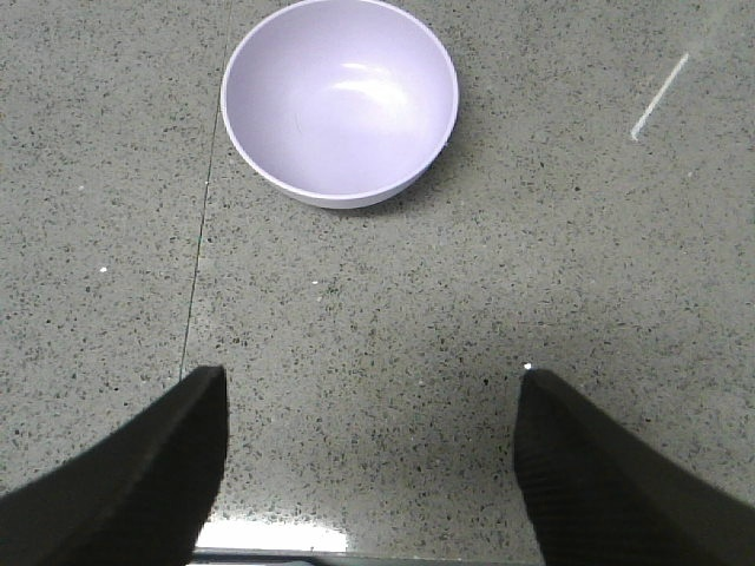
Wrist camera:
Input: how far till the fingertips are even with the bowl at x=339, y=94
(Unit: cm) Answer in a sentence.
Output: Along the gripper's pointing direction, the bowl at x=339, y=94 lies ahead of the fingertips by 29.3 centimeters.
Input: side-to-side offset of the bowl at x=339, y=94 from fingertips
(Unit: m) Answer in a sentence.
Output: With respect to the gripper tips, the lateral displacement of the bowl at x=339, y=94 is 0.022 meters left.
